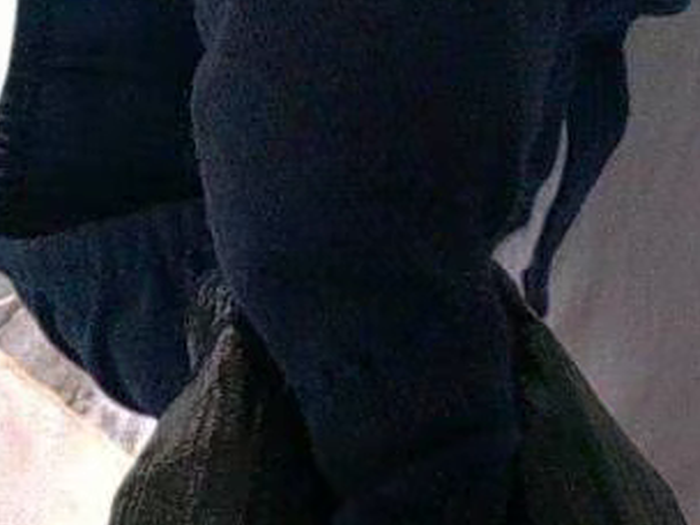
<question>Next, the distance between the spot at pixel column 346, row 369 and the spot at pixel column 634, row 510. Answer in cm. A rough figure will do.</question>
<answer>About 2 centimeters.</answer>
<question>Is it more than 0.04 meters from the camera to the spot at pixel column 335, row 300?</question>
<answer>Yes.</answer>
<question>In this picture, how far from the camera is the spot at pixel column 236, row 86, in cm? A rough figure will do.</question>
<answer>About 7 centimeters.</answer>
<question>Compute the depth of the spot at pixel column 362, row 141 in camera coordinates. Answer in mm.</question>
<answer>About 68 millimeters.</answer>
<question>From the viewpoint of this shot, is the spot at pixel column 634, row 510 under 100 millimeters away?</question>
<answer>Yes.</answer>
